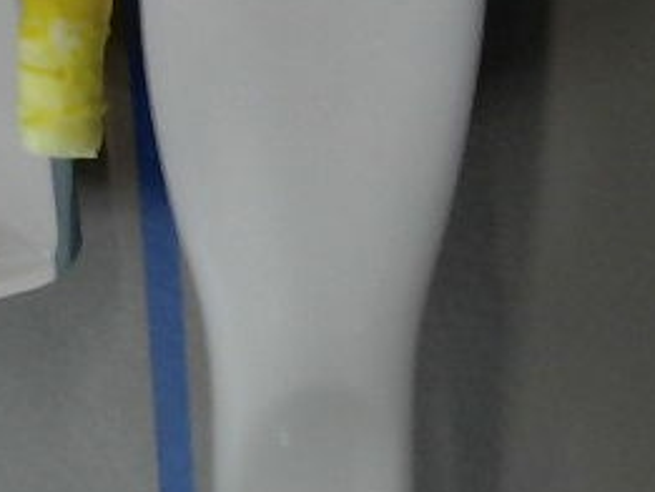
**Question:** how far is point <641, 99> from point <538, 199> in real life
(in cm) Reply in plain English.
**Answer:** Looks like 2.1 cm.

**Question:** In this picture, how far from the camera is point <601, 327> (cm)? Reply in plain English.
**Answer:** I'd say 16.8 cm.

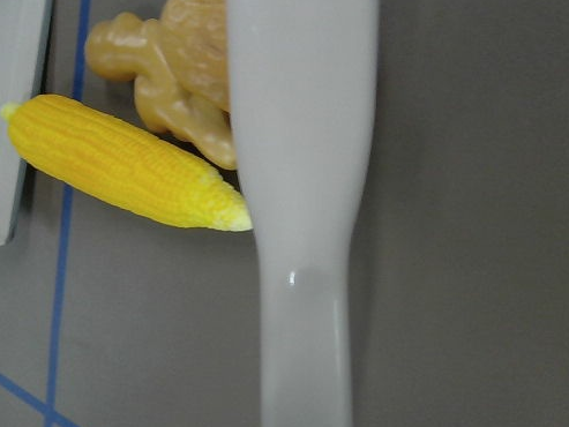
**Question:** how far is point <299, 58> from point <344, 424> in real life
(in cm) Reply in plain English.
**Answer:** Looks like 9.0 cm.

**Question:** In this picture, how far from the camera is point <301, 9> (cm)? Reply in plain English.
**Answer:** I'd say 12.7 cm.

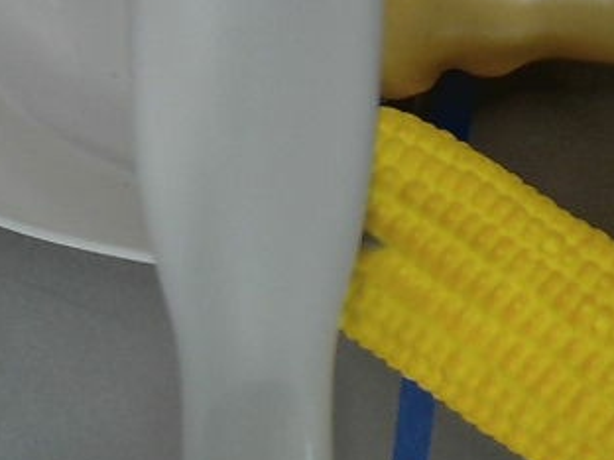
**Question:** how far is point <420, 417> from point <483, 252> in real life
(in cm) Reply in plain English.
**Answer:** Looks like 8.4 cm.

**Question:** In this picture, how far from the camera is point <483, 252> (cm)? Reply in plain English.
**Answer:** I'd say 18.6 cm.

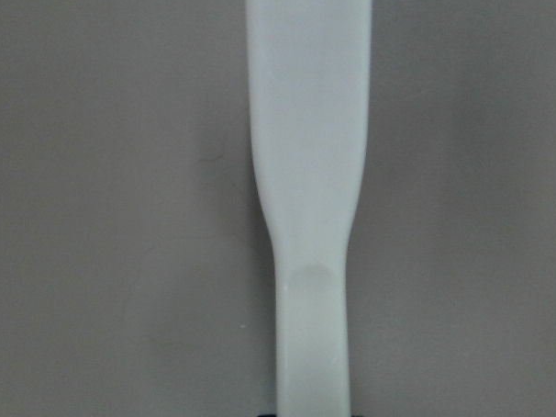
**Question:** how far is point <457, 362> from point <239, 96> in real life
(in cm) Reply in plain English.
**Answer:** Looks like 21.0 cm.

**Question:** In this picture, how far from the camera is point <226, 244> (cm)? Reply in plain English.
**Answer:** I'd say 26.8 cm.

